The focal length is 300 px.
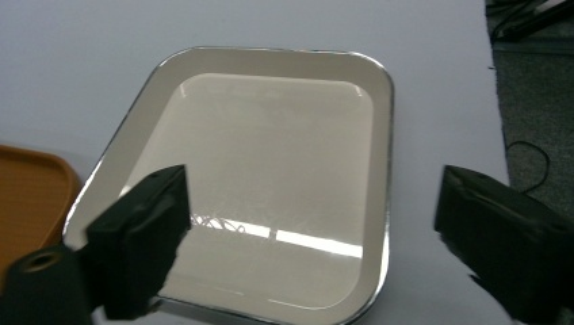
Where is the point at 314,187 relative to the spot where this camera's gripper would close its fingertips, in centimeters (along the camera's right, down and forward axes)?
(0.6, 0.7, 4.6)

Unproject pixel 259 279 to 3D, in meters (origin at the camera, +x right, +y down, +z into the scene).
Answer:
(-0.013, 0.055, 0.137)

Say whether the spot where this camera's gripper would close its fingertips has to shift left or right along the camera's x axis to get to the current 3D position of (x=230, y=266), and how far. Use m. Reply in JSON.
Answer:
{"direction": "left", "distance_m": 0.036}

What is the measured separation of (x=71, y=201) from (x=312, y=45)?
184mm

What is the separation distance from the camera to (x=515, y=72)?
732 millimetres

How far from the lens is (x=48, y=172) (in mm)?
177

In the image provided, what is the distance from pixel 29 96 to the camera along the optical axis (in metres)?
0.222

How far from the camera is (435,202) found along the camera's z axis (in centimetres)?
15.1

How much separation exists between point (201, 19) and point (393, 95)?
0.178 metres

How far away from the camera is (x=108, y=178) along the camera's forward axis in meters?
0.162

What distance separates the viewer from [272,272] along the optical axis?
0.138 m

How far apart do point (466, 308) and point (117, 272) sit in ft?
0.444

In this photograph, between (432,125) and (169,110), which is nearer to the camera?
(432,125)

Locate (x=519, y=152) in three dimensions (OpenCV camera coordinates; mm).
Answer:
(493, -21, 619)

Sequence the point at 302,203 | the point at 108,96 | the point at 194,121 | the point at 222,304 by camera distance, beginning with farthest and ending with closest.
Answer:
the point at 108,96
the point at 194,121
the point at 302,203
the point at 222,304

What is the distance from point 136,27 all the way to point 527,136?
2.503 feet

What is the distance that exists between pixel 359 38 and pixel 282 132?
0.100 metres

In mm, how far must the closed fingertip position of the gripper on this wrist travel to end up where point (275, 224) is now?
48

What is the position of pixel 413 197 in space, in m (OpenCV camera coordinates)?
(0.066, 0.018, 0.153)

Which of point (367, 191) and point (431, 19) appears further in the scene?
point (431, 19)

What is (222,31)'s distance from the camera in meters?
0.237

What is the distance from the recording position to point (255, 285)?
13.7cm

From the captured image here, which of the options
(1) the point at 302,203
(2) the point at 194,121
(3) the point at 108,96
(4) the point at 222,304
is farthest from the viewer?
(3) the point at 108,96

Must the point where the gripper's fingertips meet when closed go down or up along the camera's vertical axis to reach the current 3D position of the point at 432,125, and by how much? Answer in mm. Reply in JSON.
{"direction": "up", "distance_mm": 28}

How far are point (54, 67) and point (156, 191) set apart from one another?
0.788ft

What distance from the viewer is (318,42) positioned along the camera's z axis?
21.9 centimetres

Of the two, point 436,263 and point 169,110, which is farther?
point 169,110
